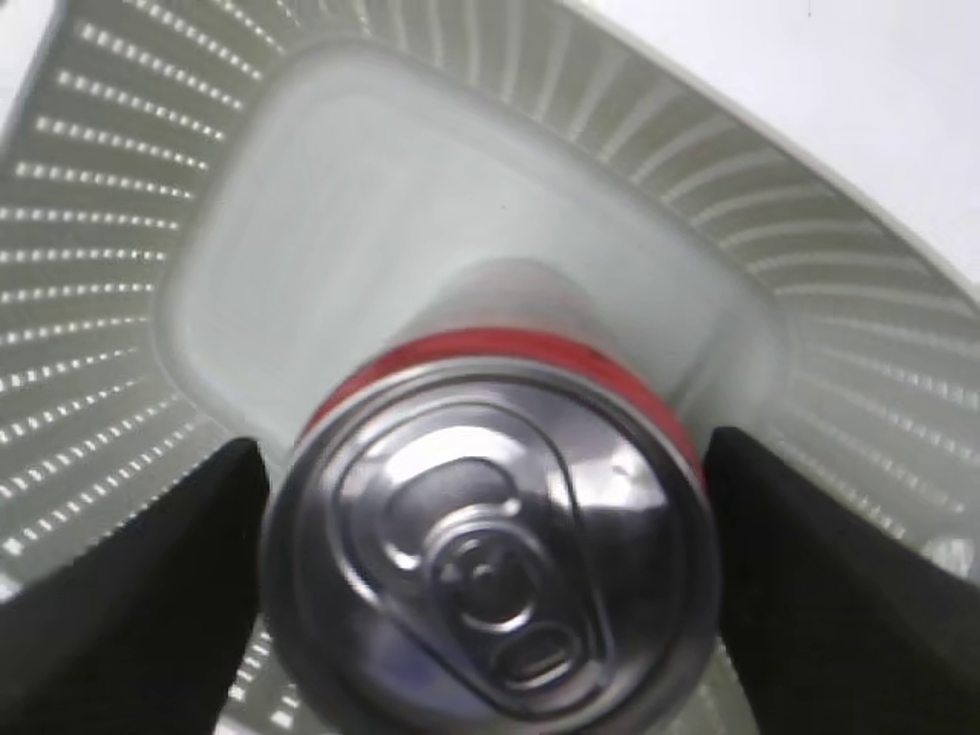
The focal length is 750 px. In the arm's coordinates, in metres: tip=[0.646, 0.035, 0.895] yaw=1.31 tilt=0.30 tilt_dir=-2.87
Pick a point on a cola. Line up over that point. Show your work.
Cola: pixel (490, 553)
Where the gripper would land: (486, 497)
Offset right in the picture ≈ 0.005 m
Offset up in the picture ≈ 0.005 m, ignoring height (the point only appears below the landing spot because of the viewpoint)
Picture right, in the arm's axes = (cos(yaw), sin(yaw)) = (cos(1.31), sin(1.31)) = (0.258, 0.966)
Picture up, in the arm's axes = (-sin(yaw), cos(yaw)) = (-0.966, 0.258)
Move = offset right * picture right + offset up * picture up = 0.005 * (0.258, 0.966) + 0.005 * (-0.966, 0.258) = (-0.004, 0.006) m
Goal = tip + move = (0.646, 0.035) + (-0.004, 0.006) = (0.642, 0.041) m
Length of the move = sqrt((-0.004)^2 + 0.006^2) = 0.007 m
Lined up before the move (within 0.02 m)? 0.007 < 0.02, so yes
